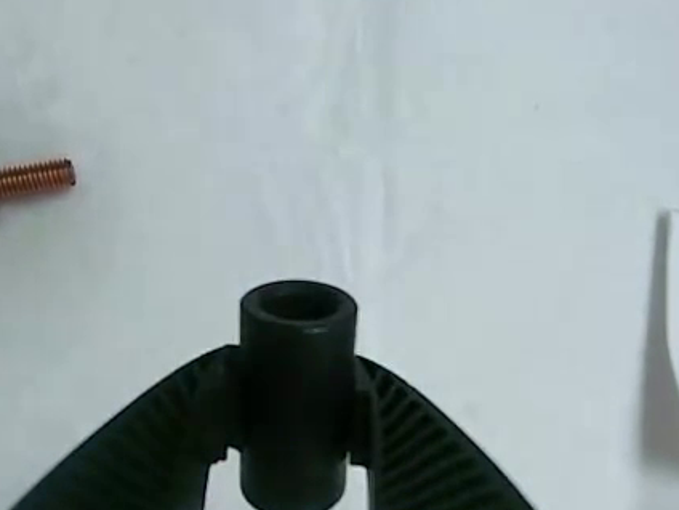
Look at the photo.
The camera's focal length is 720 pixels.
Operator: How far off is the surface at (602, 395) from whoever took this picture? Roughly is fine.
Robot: It's roughly 25 cm from the lens.
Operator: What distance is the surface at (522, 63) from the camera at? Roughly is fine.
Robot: Roughly 25 cm.
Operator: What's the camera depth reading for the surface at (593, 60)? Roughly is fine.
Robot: Close to 25 cm.
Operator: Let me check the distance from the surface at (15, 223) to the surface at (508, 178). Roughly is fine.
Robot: 16 cm or so.
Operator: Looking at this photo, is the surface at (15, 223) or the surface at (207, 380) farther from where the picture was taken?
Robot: I'd go with the surface at (15, 223).
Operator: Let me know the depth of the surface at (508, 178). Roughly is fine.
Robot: The camera is 24 cm from the surface at (508, 178).
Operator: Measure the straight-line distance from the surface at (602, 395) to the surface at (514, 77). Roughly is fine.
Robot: That's roughly 11 cm.
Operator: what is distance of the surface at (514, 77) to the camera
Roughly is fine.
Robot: 25 cm or so.
